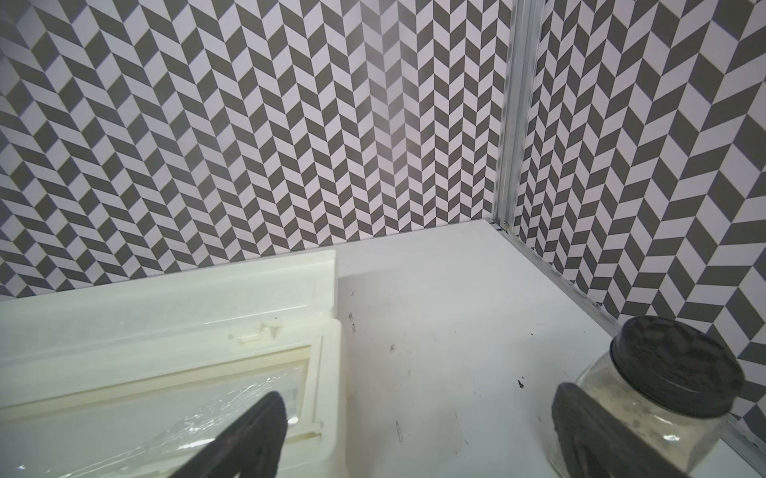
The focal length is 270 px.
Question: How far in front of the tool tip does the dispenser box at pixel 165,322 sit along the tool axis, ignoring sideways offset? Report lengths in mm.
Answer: 151 mm.

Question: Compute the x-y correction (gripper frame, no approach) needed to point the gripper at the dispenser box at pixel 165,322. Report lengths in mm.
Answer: Left: 241 mm, down: 104 mm.

